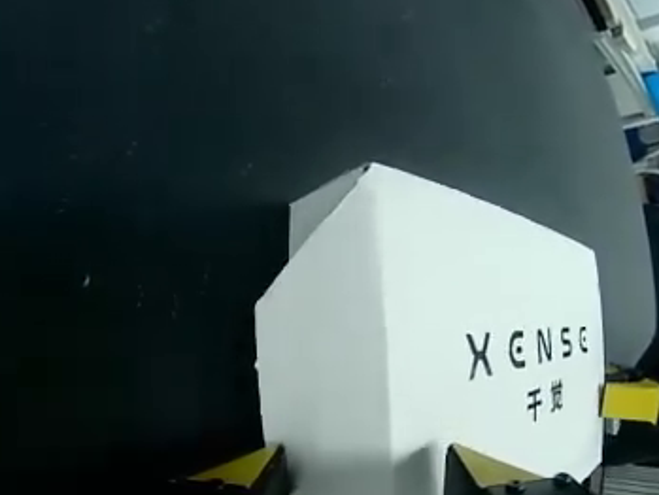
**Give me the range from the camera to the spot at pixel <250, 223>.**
Roughly 0.134 metres.

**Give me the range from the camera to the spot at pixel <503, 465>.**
Roughly 0.083 metres.

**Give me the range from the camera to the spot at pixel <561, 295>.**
Roughly 0.174 metres.

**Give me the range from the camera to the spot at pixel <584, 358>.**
Roughly 0.189 metres.

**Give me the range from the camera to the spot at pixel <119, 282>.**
Roughly 0.106 metres.

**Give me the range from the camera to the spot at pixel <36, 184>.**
Roughly 0.096 metres.

